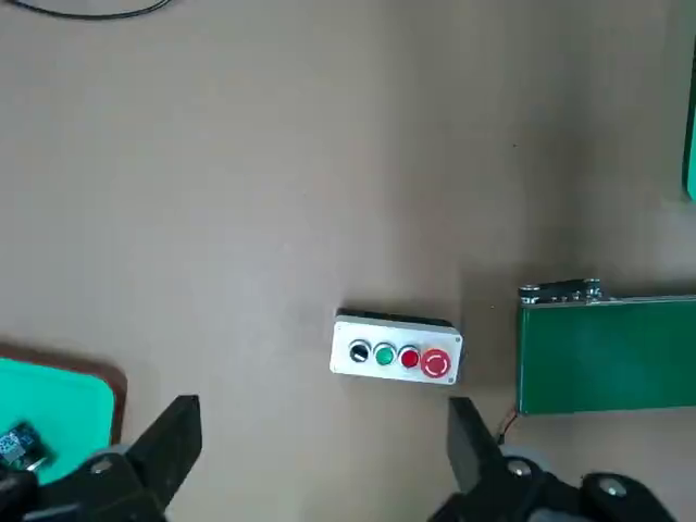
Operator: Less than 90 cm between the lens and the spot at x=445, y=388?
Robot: yes
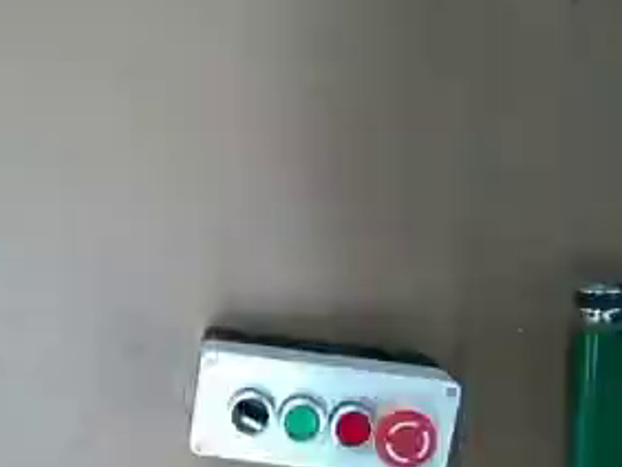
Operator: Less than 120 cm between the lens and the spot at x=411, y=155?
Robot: yes
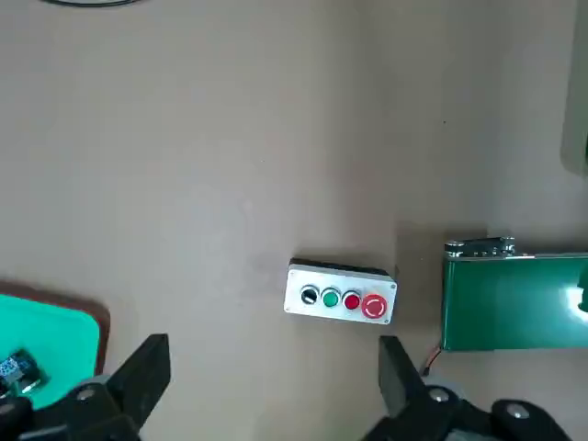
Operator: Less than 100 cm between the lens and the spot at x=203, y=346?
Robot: yes
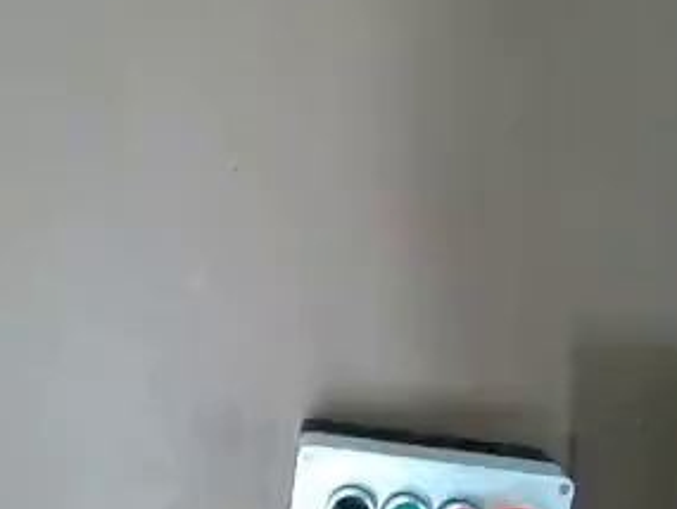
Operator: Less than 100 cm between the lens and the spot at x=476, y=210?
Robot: yes
